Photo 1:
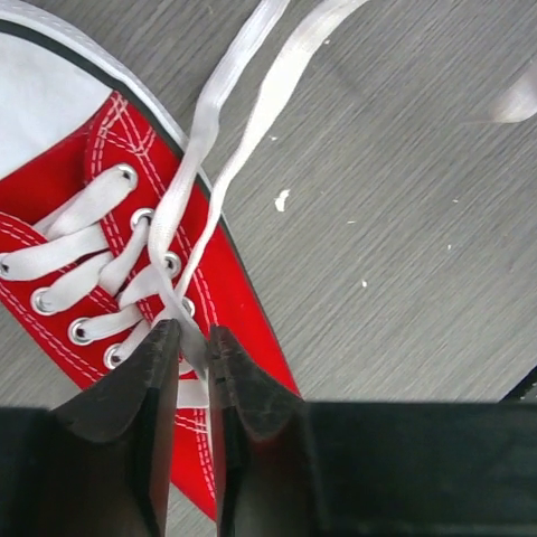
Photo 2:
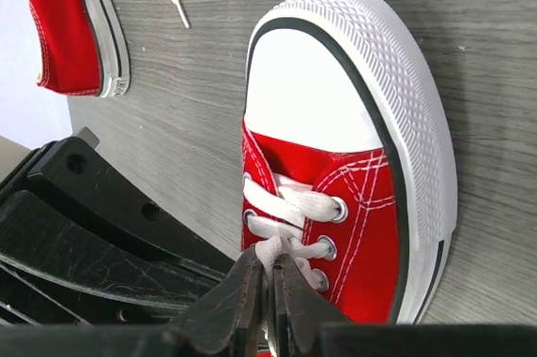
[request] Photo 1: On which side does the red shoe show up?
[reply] Left.
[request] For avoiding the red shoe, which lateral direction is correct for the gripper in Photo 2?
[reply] Left.
